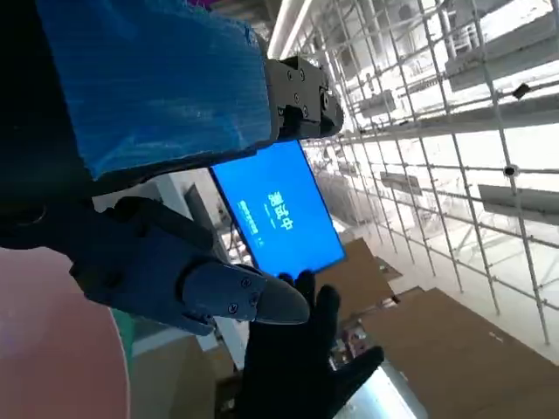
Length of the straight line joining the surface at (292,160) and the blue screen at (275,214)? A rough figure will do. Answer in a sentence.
I get 21 cm.
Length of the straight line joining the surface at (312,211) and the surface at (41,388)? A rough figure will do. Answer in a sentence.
I get 109 cm.
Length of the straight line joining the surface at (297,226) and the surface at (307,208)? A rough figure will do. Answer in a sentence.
I get 8 cm.
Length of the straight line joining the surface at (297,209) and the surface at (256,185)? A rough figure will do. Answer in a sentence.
I get 18 cm.
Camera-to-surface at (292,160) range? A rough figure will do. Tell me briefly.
Estimated at 127 cm.
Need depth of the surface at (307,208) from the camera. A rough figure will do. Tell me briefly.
Looks like 130 cm.
